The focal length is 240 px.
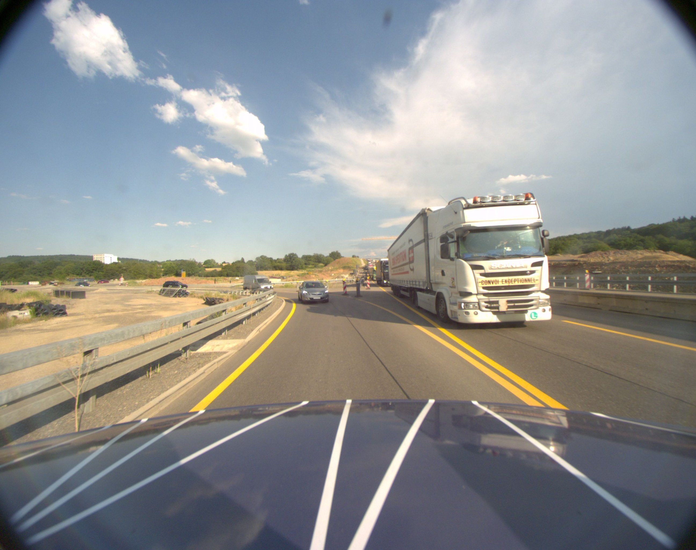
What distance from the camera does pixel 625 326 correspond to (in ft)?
22.5

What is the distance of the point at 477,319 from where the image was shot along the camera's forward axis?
21.3 ft

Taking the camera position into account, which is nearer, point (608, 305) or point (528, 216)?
point (528, 216)

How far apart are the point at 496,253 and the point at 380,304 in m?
7.54

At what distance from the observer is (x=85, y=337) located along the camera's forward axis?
11.2m

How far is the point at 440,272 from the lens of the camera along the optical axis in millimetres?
7585

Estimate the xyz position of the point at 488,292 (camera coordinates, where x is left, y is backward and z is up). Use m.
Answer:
(-3.74, -6.59, -0.39)

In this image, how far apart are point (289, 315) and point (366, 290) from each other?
18.0 m

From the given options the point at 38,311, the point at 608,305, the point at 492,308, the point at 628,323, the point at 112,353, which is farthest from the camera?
the point at 38,311

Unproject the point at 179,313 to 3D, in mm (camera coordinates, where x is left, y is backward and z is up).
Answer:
(13783, -19791, -2917)

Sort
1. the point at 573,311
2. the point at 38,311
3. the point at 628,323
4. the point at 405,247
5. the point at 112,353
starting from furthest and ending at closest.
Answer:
1. the point at 38,311
2. the point at 405,247
3. the point at 573,311
4. the point at 628,323
5. the point at 112,353

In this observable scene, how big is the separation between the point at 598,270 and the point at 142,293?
6386 centimetres

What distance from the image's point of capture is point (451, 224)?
6927 millimetres

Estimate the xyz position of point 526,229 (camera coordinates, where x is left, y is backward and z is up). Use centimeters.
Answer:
(-476, -657, 129)

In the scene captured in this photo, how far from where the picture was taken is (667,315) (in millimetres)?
7006

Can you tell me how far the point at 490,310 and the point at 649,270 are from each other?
28.4 metres

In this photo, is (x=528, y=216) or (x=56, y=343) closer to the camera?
(x=528, y=216)

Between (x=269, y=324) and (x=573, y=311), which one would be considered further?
(x=573, y=311)

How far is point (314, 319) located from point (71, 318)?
80.8 ft

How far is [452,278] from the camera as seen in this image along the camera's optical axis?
683 cm

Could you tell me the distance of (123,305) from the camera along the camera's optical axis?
2712 cm

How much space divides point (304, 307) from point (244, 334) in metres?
7.05

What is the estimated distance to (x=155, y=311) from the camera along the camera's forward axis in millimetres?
22752
